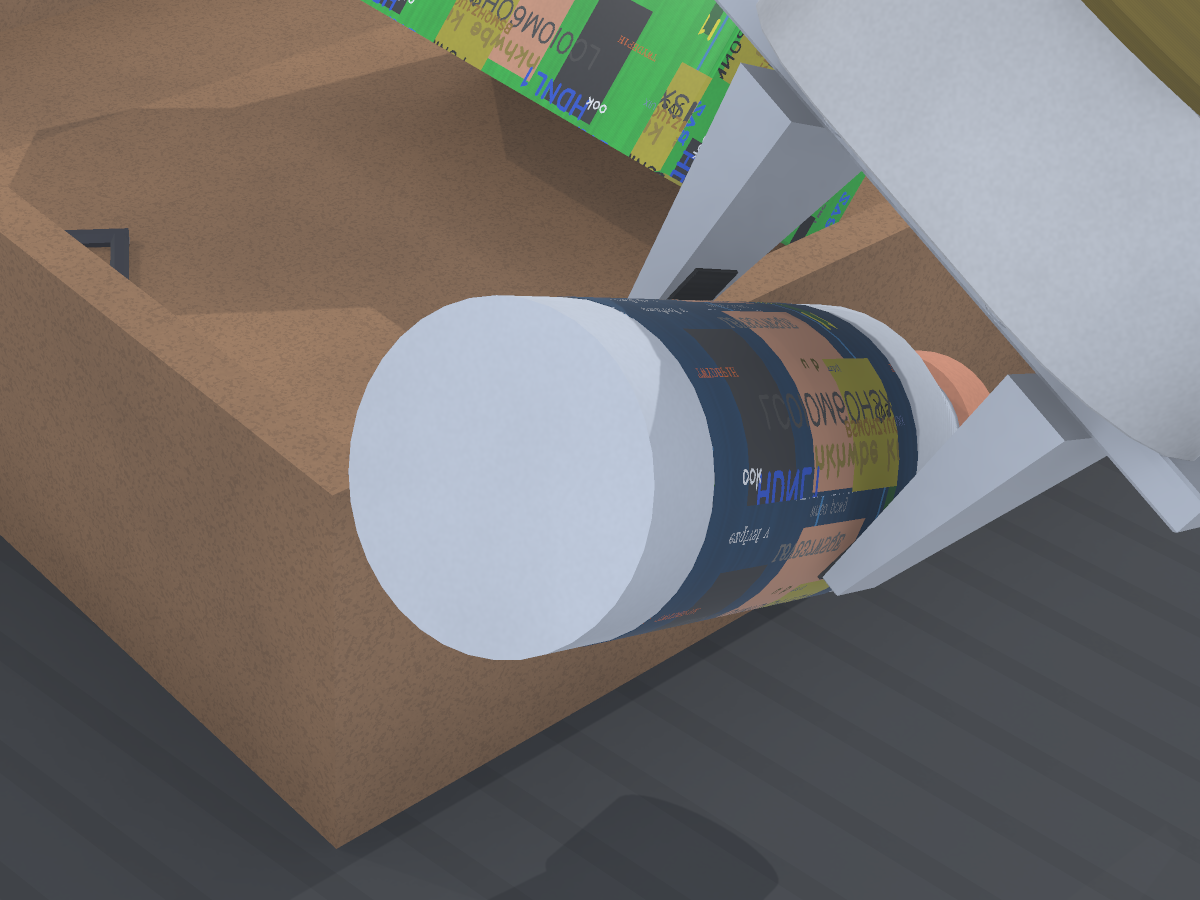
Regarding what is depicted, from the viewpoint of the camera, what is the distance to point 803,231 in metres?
0.54

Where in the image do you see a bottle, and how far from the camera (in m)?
[632,461], 0.273 m

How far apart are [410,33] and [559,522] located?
376mm

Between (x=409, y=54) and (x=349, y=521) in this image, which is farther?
(x=409, y=54)

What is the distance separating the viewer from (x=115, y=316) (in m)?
0.38

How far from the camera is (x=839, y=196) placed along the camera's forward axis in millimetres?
540

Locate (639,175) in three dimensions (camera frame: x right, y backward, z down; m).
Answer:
(0.010, -0.575, -0.068)

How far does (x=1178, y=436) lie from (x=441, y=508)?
0.310 ft

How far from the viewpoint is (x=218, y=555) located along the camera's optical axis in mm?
383

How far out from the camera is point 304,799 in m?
0.39

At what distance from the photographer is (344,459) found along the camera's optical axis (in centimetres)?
35.4

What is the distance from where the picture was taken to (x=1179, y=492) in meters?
0.30

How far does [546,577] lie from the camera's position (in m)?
0.28

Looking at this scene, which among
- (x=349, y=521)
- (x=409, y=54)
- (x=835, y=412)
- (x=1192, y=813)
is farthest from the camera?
(x=409, y=54)

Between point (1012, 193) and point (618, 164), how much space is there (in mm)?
296

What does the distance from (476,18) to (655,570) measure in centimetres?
27.4

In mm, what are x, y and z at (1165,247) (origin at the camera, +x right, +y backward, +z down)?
(69, -281, -25)

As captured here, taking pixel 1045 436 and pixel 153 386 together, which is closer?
pixel 1045 436
